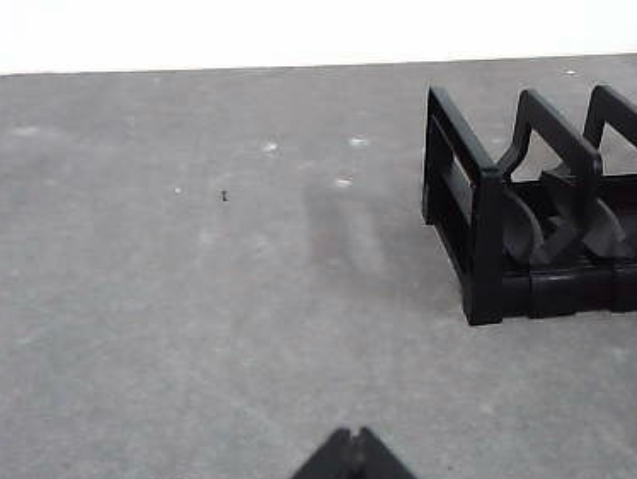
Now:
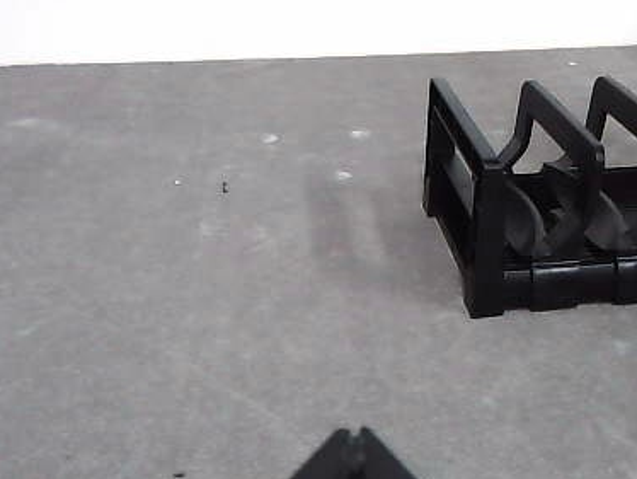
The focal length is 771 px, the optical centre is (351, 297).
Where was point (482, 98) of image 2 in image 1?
[481, 106]
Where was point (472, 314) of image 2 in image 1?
[471, 322]
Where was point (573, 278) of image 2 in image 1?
[570, 286]
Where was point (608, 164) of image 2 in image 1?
[606, 172]
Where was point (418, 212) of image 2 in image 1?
[417, 220]
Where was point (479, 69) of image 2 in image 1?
[478, 77]
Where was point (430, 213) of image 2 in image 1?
[428, 221]
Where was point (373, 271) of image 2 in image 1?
[372, 279]
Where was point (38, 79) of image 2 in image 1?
[39, 88]
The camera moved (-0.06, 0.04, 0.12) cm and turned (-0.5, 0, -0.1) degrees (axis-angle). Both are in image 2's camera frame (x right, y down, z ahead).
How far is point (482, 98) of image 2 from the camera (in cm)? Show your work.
Same point in image 1: (481, 106)
Lens distortion: small
Corrected for the turn = (481, 106) rotated by (0.5, 0, 0.1) degrees = (482, 99)
Parallax in y = 99 - 98 = 1 px, too small to triangulate
Depth: about 61.8 cm
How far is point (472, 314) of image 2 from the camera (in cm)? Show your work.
Same point in image 1: (471, 322)
Lens distortion: small
Corrected for the turn = (471, 322) rotated by (0.5, 0, 0.1) degrees = (471, 315)
Parallax in x = 471 - 472 = -1 px, too small to triangulate
Depth: about 36.6 cm
